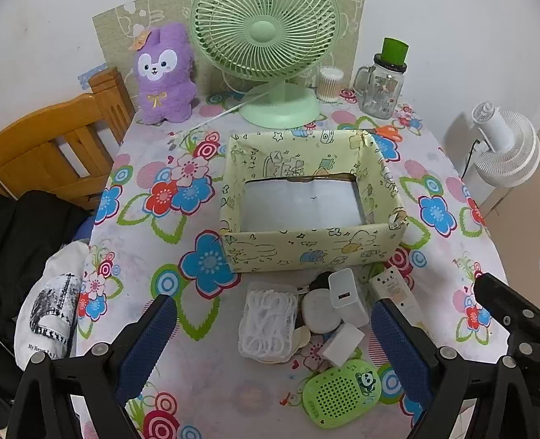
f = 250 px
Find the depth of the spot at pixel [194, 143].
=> 18 inches
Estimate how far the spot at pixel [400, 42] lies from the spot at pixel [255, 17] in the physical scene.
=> 13 inches
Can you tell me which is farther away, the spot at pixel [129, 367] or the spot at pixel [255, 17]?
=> the spot at pixel [255, 17]
